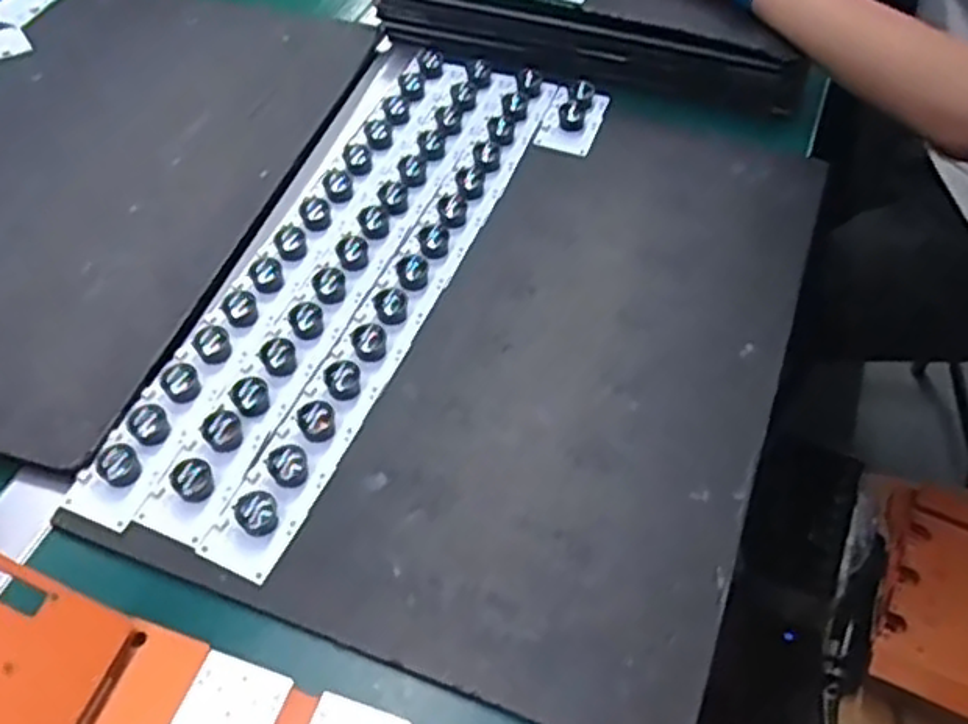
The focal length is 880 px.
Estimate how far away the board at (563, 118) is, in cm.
71.8
